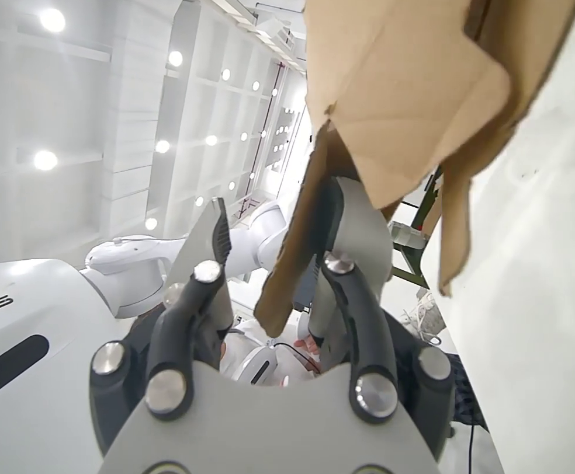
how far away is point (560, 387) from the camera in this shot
That's 22.1 cm.

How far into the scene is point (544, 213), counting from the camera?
Point (544, 213) sits about 28.5 cm away.

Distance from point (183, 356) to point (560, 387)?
~30.7 cm

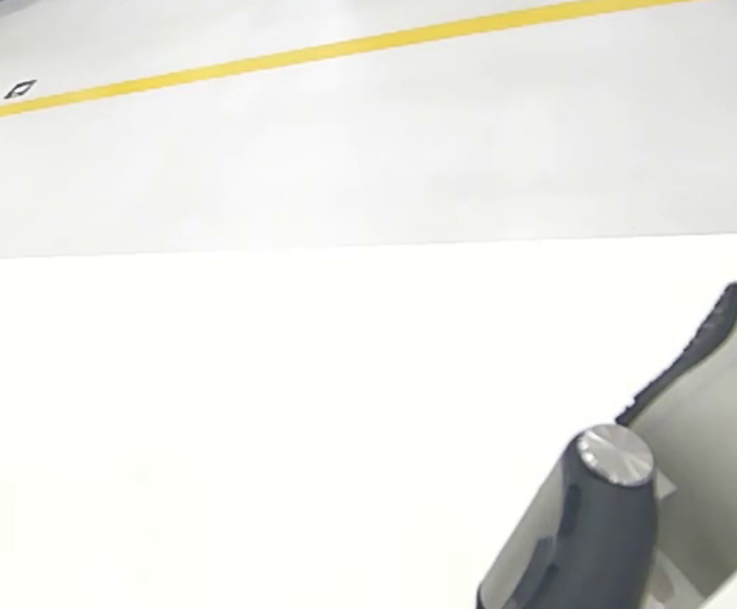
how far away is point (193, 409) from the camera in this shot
That's 41.8 cm.

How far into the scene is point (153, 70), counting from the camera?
Point (153, 70) sits about 213.1 cm away.

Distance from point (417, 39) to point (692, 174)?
~88.7 cm

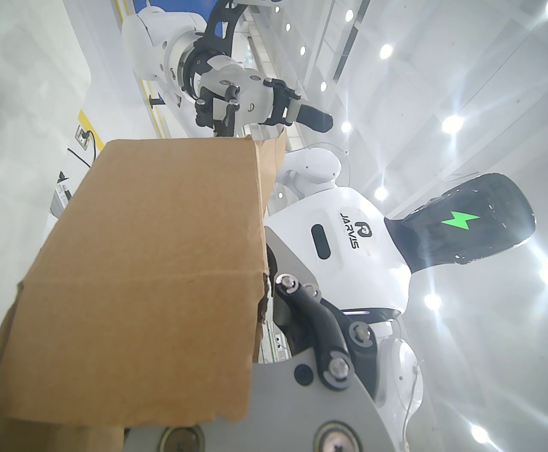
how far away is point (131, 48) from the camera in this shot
That's 23.1 cm.

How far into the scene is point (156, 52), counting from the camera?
Point (156, 52) sits about 21.7 cm away.

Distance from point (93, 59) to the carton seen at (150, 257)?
~235.0 cm

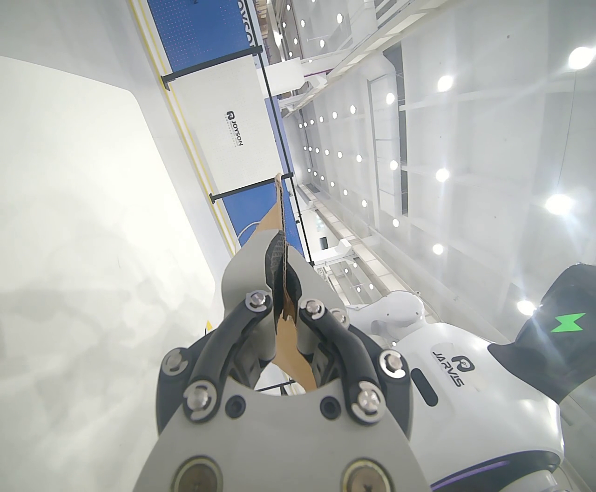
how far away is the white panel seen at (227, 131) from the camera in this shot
That's 274.4 cm.

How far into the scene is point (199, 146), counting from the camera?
Point (199, 146) sits about 282.1 cm away.

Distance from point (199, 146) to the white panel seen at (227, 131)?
~41.2 cm

